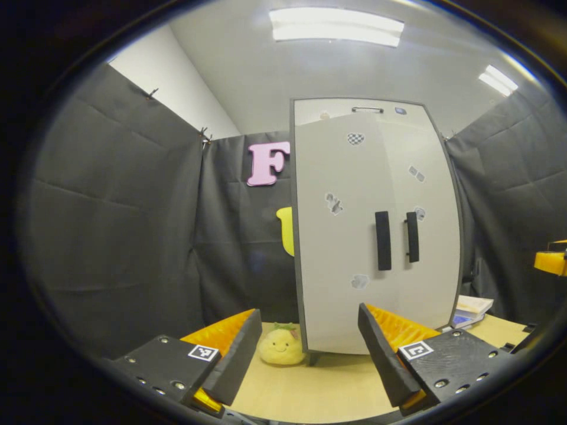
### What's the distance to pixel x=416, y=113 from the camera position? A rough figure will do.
About 53 centimeters

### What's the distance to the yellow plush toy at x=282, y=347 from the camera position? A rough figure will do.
About 55 centimeters

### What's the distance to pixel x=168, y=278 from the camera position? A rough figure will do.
About 84 centimeters

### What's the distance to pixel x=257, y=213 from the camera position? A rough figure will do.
About 123 centimeters

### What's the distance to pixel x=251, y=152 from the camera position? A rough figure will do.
About 139 centimeters

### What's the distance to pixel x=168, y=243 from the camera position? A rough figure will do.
About 92 centimeters

